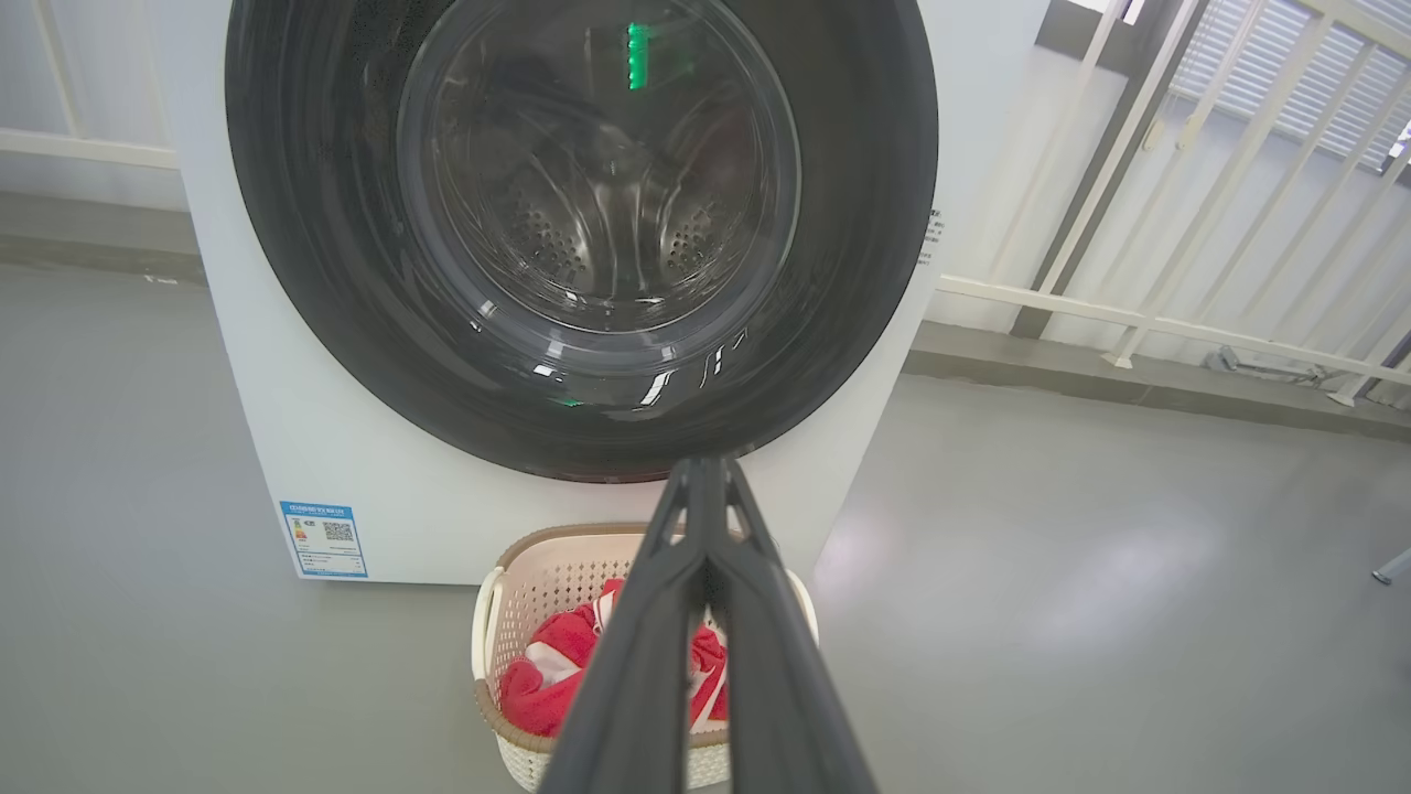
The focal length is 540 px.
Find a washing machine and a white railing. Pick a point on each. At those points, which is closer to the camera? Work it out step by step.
Washing machine: pixel (570, 213), depth ~ 45.9 cm
White railing: pixel (1291, 299), depth ~ 159.9 cm
Compare the depths: 45.9 < 159.9
Closer: washing machine
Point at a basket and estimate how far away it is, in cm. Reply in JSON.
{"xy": [556, 566], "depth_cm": 54.1}
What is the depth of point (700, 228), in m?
0.46
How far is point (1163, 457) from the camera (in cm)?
122.1
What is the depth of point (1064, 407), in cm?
137.9
